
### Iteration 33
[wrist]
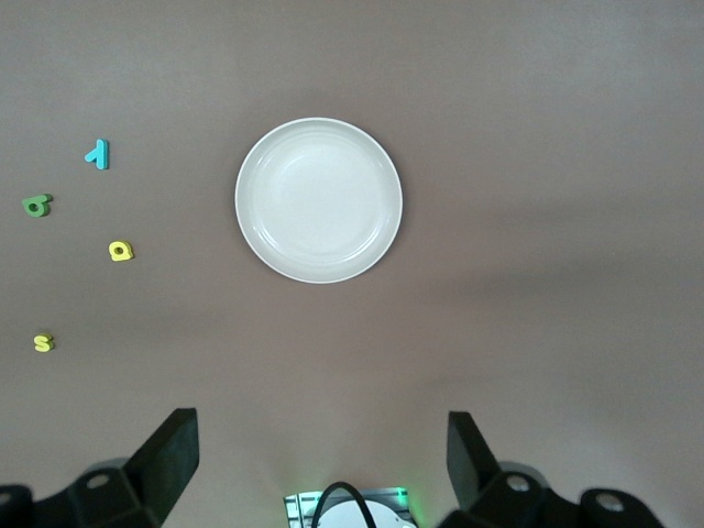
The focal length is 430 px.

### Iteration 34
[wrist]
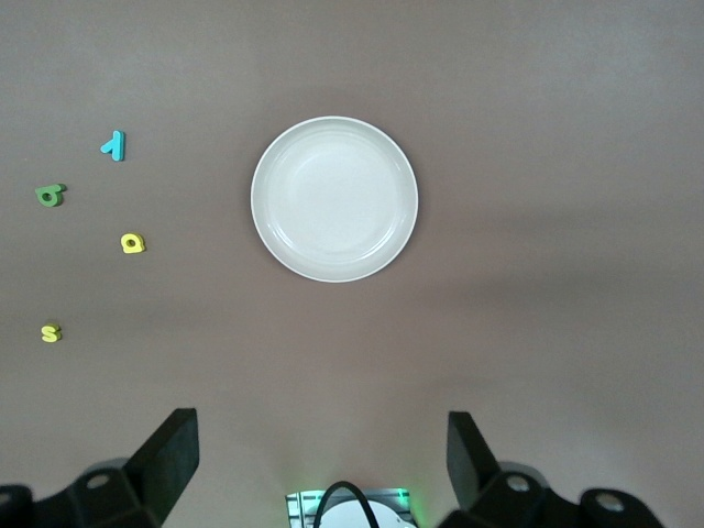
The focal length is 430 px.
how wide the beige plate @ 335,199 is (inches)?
7.9 in

